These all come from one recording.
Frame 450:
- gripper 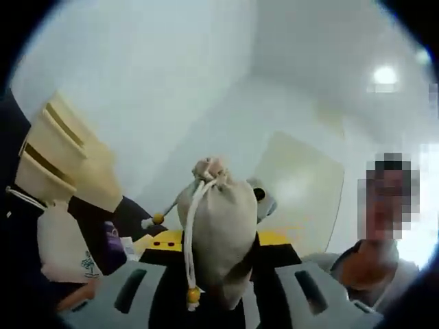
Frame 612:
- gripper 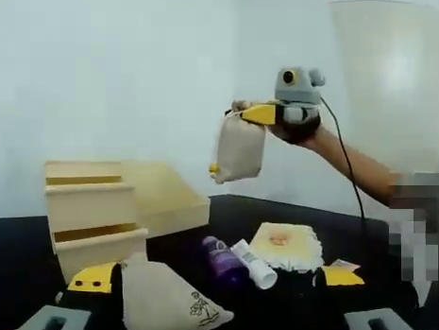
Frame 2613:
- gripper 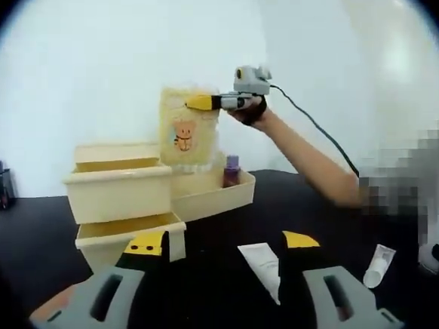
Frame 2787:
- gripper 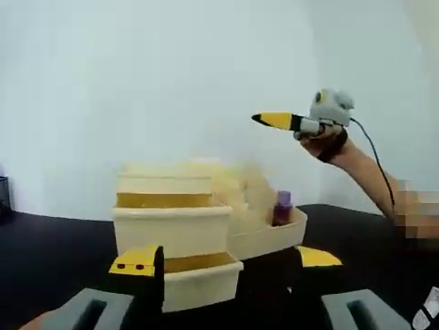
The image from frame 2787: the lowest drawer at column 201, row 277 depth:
0.18 m
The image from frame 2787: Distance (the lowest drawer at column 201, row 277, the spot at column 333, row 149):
0.31 m
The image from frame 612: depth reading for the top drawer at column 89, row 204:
0.21 m
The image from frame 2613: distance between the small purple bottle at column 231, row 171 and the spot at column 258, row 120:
0.13 m
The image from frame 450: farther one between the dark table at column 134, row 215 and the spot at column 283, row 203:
the spot at column 283, row 203
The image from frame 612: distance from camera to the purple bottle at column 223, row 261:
0.23 m
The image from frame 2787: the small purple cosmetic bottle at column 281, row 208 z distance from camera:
0.37 m
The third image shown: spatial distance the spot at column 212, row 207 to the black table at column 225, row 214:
0.03 m
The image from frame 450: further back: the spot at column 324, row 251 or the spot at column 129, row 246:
the spot at column 324, row 251
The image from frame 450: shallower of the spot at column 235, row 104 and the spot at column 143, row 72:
the spot at column 143, row 72
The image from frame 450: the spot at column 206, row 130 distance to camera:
0.95 m
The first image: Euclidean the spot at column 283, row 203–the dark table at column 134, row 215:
0.72 m
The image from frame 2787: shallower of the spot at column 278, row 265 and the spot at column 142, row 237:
the spot at column 142, row 237
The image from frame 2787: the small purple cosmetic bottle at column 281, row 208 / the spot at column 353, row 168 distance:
0.17 m
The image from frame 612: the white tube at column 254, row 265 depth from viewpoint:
0.23 m
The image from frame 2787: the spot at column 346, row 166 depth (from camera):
0.32 m
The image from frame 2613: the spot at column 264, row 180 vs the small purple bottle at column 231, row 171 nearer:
the small purple bottle at column 231, row 171
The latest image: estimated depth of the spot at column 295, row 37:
0.65 m
